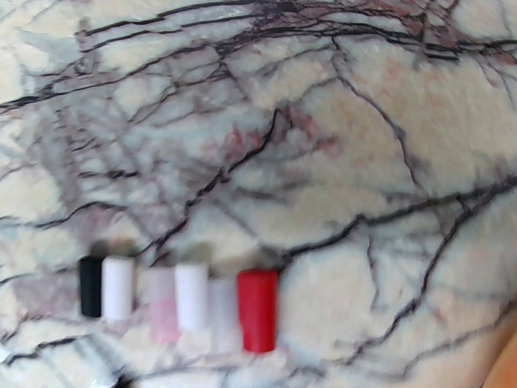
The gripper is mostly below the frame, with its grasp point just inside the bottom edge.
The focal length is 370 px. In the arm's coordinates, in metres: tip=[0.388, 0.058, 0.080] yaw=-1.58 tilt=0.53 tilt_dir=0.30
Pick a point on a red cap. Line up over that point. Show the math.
Red cap: at (257, 286)
Going straight down, the gripper lands at: (264, 312)
Offset right in the image ≈ -0.003 m
Offset up in the image ≈ 0.012 m
Image right, in the arm's axes = (cos(yaw), sin(yaw)) = (cos(-1.58), sin(-1.58)) = (-0.009, -1.000)
Image up, in the arm's axes = (-sin(yaw), cos(yaw)) = (1.000, -0.009)
Move = offset right · image right + offset up · image up = -0.003 · (-0.009, -1.000) + 0.012 · (1.000, -0.009) = (0.012, 0.003) m
Goal = tip + move = (0.388, 0.058) + (0.012, 0.003) = (0.400, 0.061) m
Length of the move = √(0.012² + 0.003²) = 0.012 m
Lined up already (within 0.02 m)? 0.012 < 0.02, so yes
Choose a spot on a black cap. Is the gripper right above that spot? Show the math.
Black cap: at (90, 265)
Going straight down, the gripper lands at: (264, 312)
Offset right in the image ≈ -0.087 m
Offset up in the image ≈ 0.017 m
Image right, in the arm's axes = (cos(yaw), sin(yaw)) = (cos(-1.58), sin(-1.58)) = (-0.009, -1.000)
Image up, in the arm's axes = (-sin(yaw), cos(yaw)) = (1.000, -0.009)
Move = offset right · image right + offset up · image up = -0.087 · (-0.009, -1.000) + 0.017 · (1.000, -0.009) = (0.018, 0.087) m
Goal = tip + move = (0.388, 0.058) + (0.018, 0.087) = (0.406, 0.145) m
Length of the move = √(0.018² + 0.087²) = 0.089 m
Lined up (within 0.02 m)? 0.089 ≥ 0.02, so no
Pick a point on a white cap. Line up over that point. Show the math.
White cap: at (190, 275)
Going straight down, the gripper lands at: (264, 312)
Offset right in the image ≈ -0.033 m
Offset up in the image ≈ 0.016 m
Image right, in the arm's axes = (cos(yaw), sin(yaw)) = (cos(-1.58), sin(-1.58)) = (-0.009, -1.000)
Image up, in the arm's axes = (-sin(yaw), cos(yaw)) = (1.000, -0.009)
Move = offset right · image right + offset up · image up = -0.033 · (-0.009, -1.000) + 0.016 · (1.000, -0.009) = (0.016, 0.033) m
Goal = tip + move = (0.388, 0.058) + (0.016, 0.033) = (0.404, 0.091) m
Length of the move = √(0.016² + 0.033²) = 0.037 m
Lined up already (within 0.02 m)? 0.037 ≥ 0.02, so no
